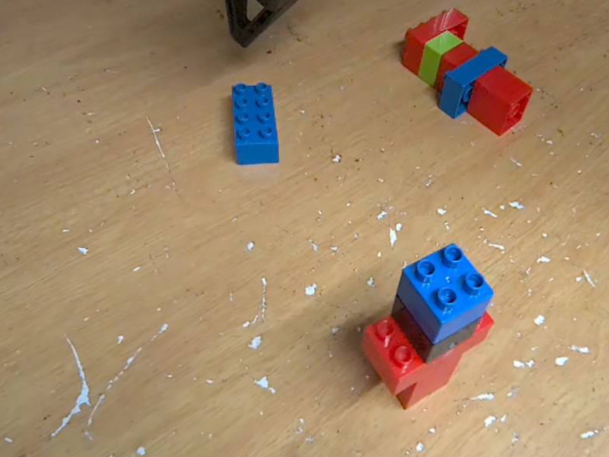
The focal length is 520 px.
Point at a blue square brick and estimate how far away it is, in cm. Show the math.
Pixel: (461, 79)
Edges: (441, 109), (494, 47)
Apparent span = √((494 - 441)² + (109 - 47)²) = 82 px
True span ≈ 6.8 cm
Depth = focal length · true span / apparent span = 520 · 6.8 / 82 = 43.1 cm
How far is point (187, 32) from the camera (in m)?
0.468
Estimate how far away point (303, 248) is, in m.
0.357
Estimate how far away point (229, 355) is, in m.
0.310
